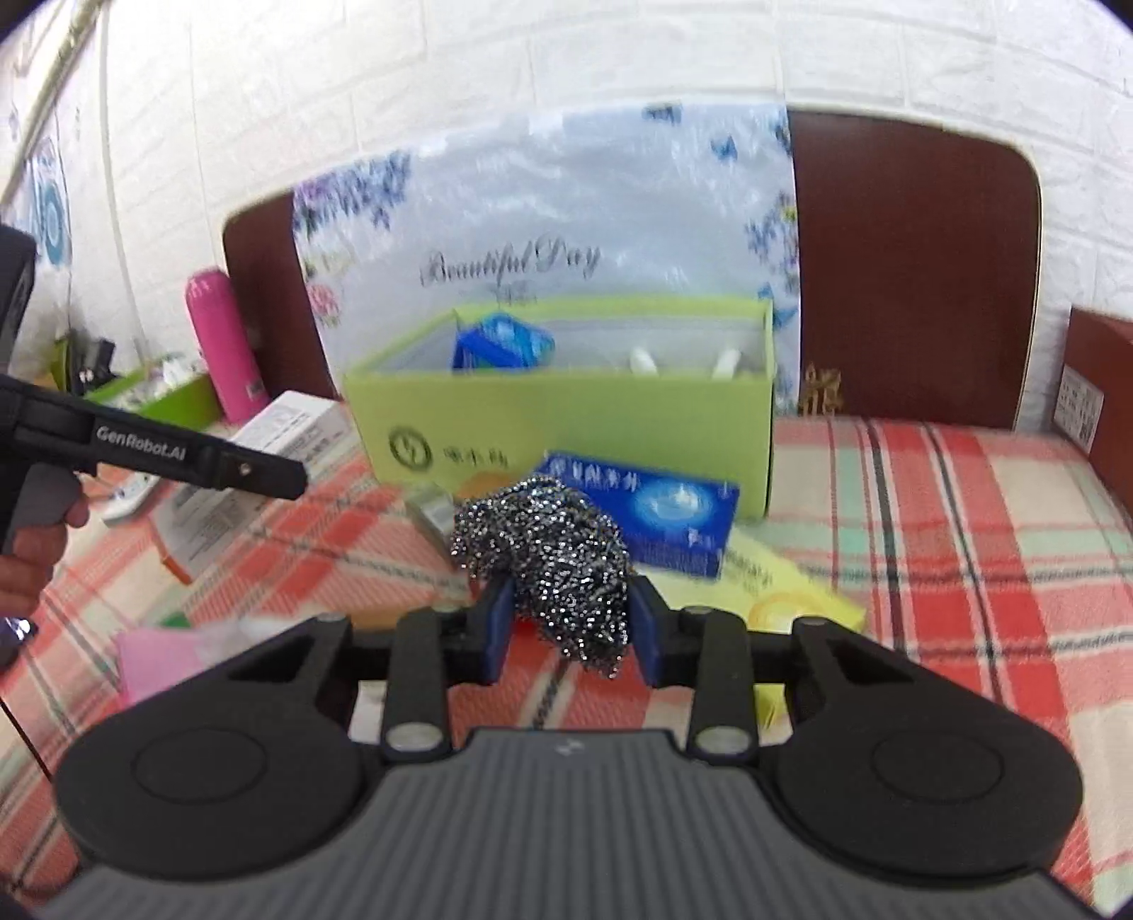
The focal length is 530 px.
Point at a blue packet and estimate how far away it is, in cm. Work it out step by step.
Location: (503, 344)
Opposite edges: (455, 341), (553, 341)
Size in the image = 553 - 455 = 98 px
Actual size: about 7.1 cm
Distance from the camera = focal length * actual size / size in the image = 530 * 7.1 / 98 = 38.4 cm
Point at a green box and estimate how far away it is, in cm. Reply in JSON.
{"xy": [567, 418], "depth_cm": 29.3}
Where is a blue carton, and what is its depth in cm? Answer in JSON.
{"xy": [652, 514], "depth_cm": 25.2}
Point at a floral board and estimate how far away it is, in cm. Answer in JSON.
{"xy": [553, 234], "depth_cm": 40.1}
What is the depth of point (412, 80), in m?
0.382
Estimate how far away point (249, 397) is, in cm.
56.7
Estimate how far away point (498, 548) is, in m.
0.144
